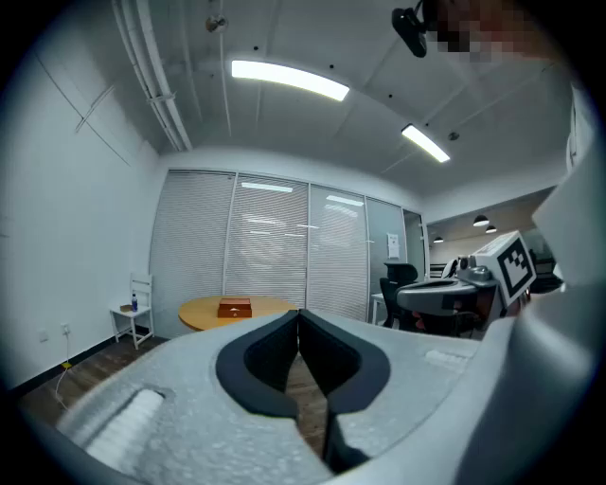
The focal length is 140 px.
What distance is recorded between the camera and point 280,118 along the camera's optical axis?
7.141 ft

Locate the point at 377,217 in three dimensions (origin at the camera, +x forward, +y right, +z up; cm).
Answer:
(253.8, 143.9, 45.3)

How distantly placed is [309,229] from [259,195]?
2.845 feet

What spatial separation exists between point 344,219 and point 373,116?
2084 mm

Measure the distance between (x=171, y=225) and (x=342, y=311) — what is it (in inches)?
108.15

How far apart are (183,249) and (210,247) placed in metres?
0.380

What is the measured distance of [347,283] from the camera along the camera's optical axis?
214.0 cm

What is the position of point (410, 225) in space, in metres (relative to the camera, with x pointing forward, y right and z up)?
(2.991, 2.637, 0.368)

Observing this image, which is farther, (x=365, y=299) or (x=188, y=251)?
(x=365, y=299)

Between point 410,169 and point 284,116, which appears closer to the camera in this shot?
point 284,116

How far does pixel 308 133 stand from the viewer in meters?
2.370

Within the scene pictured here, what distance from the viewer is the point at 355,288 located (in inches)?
85.53

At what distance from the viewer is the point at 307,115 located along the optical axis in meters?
2.115

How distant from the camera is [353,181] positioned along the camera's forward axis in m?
2.511

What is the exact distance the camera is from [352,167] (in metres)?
2.554

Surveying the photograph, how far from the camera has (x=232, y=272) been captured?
1.697 meters

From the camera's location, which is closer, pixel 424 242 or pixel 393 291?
pixel 393 291

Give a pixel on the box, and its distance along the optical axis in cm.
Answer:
[234, 307], 99.1 cm
